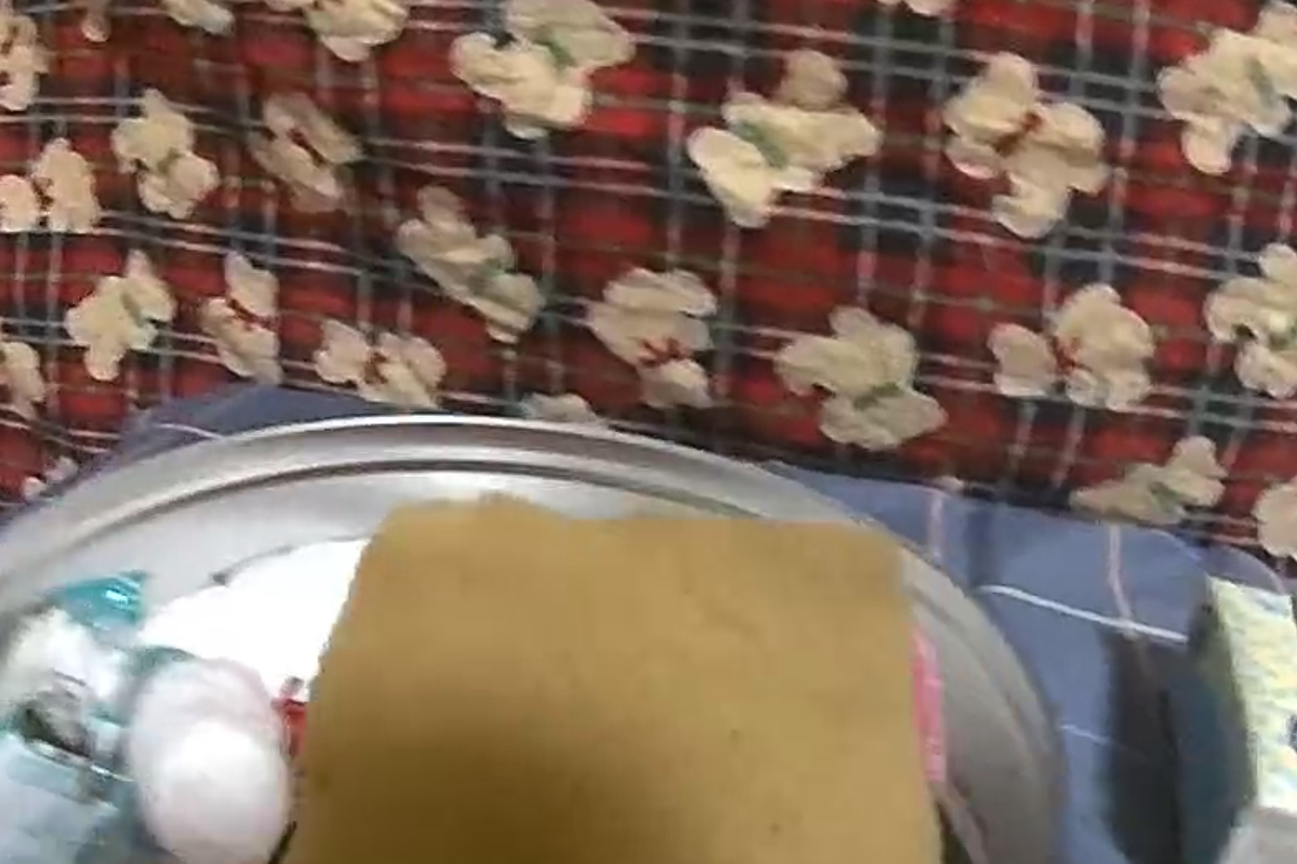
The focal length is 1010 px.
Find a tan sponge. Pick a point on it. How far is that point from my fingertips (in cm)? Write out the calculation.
Where the fingertips would meet: at (618, 800), depth ≈ 13.1 cm
Tan sponge: at (607, 767), depth ≈ 9.4 cm
Forward = object depth − fingertip depth = 9.4 − 13.1 = -3.7 cm
Right of the fingertips ≈ -0.1 cm
Down from the fingertips ≈ -1.3 cm
Straight-line distance = √(forward² + right² + down²) = √((-3.7)² + (-0.1)² + (-1.3)²) = 3.9 cm
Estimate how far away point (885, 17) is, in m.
0.361
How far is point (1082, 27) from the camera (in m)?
0.344
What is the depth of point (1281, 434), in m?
0.409
